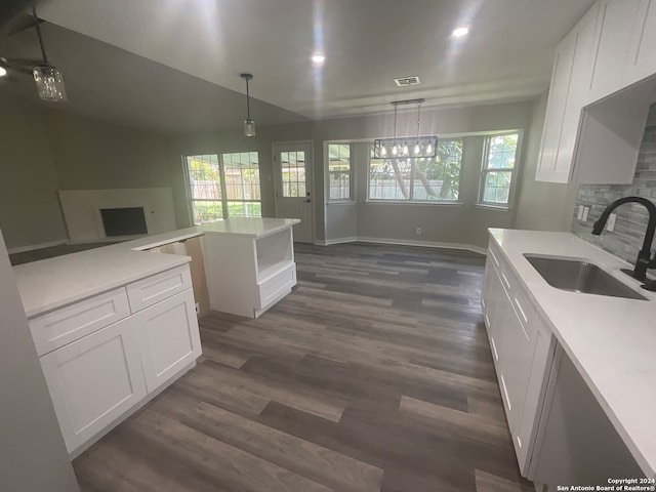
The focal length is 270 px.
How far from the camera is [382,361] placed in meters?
2.13

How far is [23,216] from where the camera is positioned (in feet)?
16.9

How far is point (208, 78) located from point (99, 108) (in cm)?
347

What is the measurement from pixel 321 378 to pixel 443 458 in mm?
865

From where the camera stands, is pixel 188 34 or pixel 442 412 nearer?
pixel 442 412

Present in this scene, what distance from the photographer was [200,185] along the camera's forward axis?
684 cm

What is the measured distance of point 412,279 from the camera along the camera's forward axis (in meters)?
3.73

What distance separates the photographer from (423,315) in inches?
110

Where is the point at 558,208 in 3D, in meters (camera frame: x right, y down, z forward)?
(2.29, -0.37, 2.70)

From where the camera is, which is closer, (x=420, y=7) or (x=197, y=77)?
(x=420, y=7)

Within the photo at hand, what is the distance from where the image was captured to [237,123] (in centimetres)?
547

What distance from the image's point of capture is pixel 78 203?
5.83 meters

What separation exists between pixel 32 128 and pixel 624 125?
27.6 ft

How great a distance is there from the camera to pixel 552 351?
41.1 inches

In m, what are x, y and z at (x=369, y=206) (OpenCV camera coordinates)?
(0.87, -0.83, 5.70)

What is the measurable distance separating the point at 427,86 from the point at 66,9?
3.21m

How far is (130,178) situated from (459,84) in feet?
23.1

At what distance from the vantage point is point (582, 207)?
2201mm

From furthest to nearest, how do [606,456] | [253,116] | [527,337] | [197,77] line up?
[253,116] > [197,77] > [527,337] > [606,456]

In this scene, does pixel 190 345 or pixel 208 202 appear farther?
pixel 208 202

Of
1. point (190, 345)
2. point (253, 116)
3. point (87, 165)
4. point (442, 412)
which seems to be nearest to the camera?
point (442, 412)

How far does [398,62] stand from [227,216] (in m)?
5.37

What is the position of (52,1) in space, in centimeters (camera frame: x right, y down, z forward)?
(-161, -143, 159)
